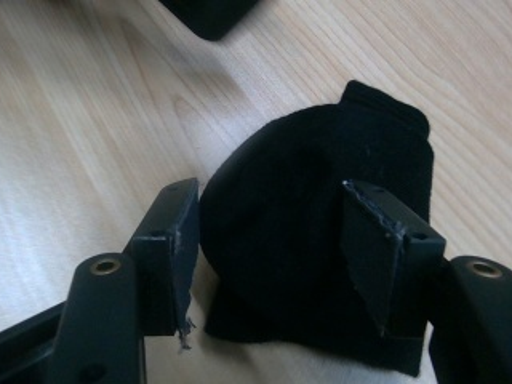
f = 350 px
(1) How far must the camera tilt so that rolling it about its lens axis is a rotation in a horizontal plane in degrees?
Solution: 27
